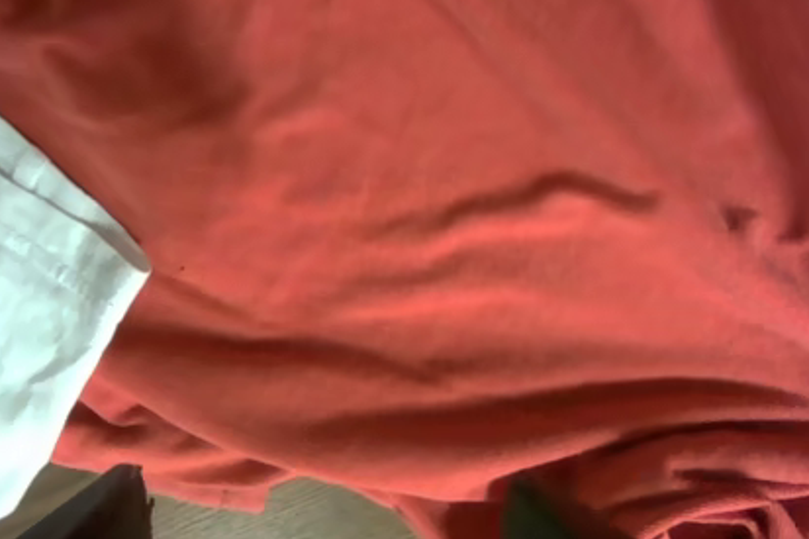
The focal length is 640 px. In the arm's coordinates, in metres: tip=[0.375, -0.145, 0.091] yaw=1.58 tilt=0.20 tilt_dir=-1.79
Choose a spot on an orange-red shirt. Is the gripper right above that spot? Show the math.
Orange-red shirt: pixel (490, 210)
Where the gripper would land: (393, 261)
Offset right in the image ≈ 0.025 m
Offset up in the image ≈ 0.018 m
Image right, in the arm's axes = (cos(yaw), sin(yaw)) = (cos(1.58), sin(1.58)) = (-0.009, 1.000)
Image up, in the arm's axes = (-sin(yaw), cos(yaw)) = (-1.000, -0.009)
Move = offset right * image right + offset up * image up = 0.025 * (-0.009, 1.000) + 0.018 * (-1.000, -0.009) = (-0.018, 0.025) m
Goal = tip + move = (0.375, -0.145) + (-0.018, 0.025) = (0.357, -0.120) m
Distance to move = sqrt((-0.018)^2 + 0.025^2) = 0.031 m
Lined up (within 0.02 m)? 0.031 >= 0.02, so no
